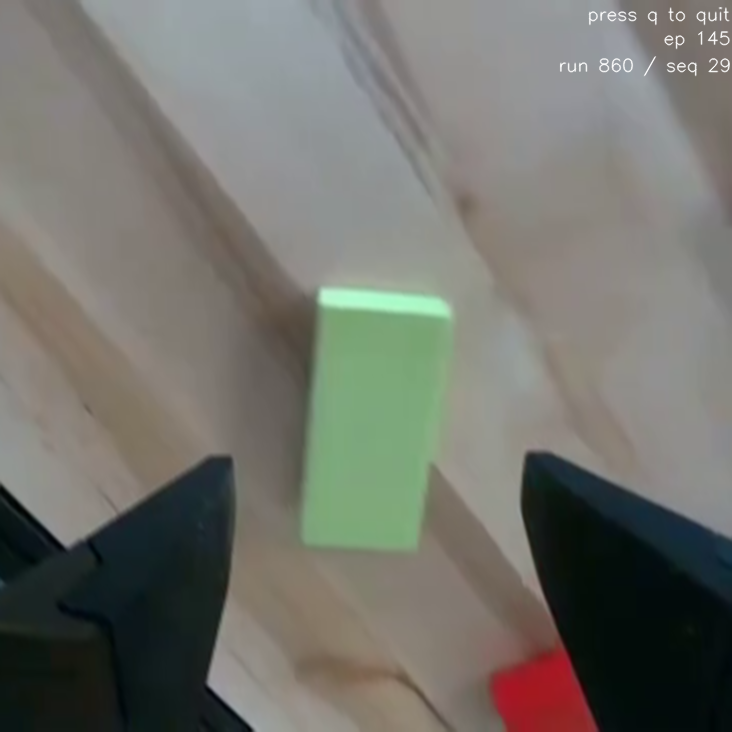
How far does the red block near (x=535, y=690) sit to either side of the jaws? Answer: Right 5.0 cm
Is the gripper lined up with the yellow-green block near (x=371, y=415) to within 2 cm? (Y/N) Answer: Y
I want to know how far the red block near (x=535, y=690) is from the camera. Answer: 18.8 cm
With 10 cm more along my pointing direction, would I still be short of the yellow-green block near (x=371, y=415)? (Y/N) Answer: N
